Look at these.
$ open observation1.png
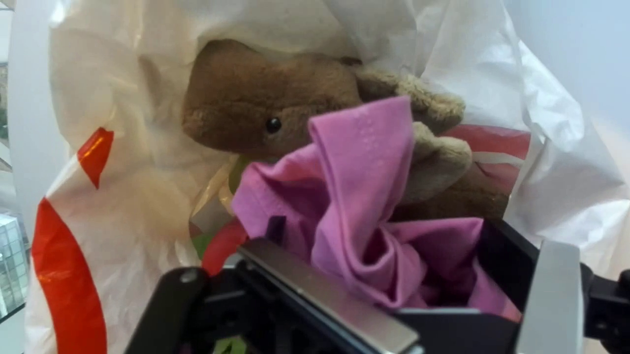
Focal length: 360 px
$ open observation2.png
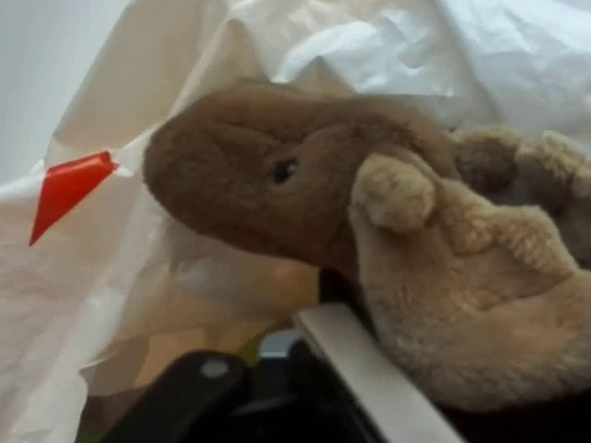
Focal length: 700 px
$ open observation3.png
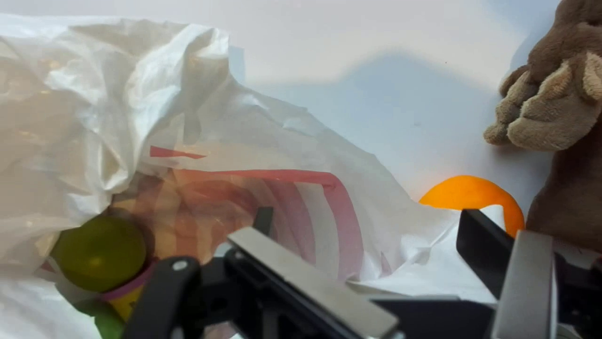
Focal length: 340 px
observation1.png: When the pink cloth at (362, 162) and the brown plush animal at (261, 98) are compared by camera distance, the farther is the brown plush animal.
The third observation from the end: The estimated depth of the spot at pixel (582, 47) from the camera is 19.8 centimeters.
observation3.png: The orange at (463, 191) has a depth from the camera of 27.3 centimeters.
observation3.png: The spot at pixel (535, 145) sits 22.9 centimeters from the camera.
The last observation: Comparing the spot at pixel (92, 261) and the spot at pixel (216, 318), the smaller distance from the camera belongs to the spot at pixel (216, 318).
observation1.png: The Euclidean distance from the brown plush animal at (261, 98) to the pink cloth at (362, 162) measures 7.0 centimeters.
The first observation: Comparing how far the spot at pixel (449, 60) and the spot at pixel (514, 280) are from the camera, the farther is the spot at pixel (449, 60).
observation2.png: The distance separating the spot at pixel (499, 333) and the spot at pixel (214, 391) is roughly 4.7 centimeters.
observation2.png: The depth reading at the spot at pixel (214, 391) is 10.7 centimeters.
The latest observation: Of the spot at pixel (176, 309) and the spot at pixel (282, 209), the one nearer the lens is the spot at pixel (176, 309).
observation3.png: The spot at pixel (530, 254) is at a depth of 11.0 centimeters.
